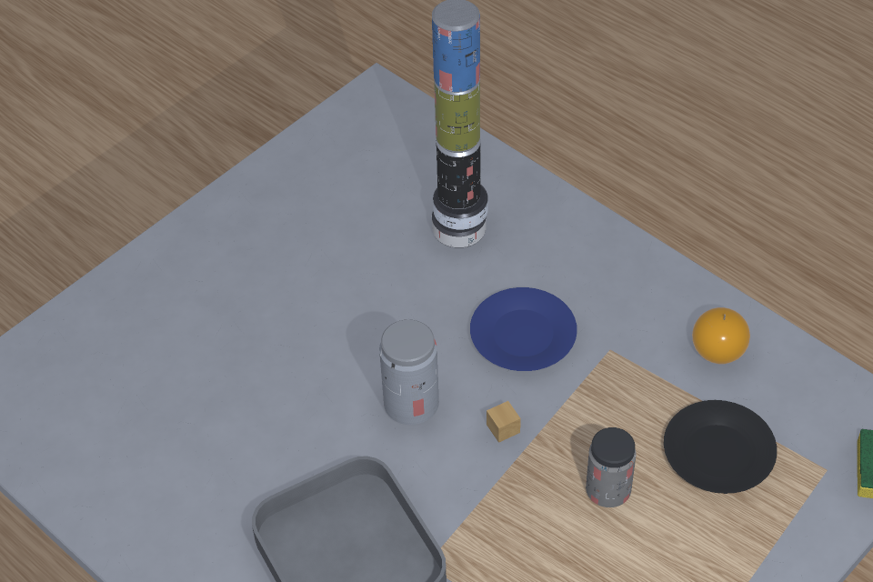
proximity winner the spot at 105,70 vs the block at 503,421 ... the block at 503,421
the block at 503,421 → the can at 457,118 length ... 1.4 ft
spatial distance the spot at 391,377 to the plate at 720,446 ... 1.5 ft
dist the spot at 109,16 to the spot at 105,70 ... 0.6 ft
